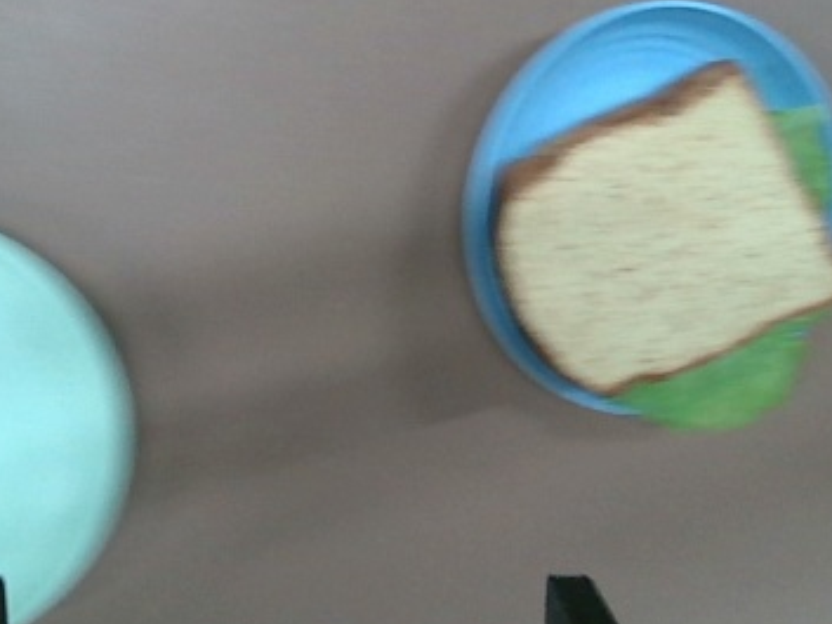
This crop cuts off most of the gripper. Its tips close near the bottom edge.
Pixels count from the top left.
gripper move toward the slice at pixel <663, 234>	right: 0.16 m, up: 0.05 m, forward: 0.27 m
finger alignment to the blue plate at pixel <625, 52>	right: 0.15 m, up: 0.13 m
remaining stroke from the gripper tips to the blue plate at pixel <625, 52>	0.28 m
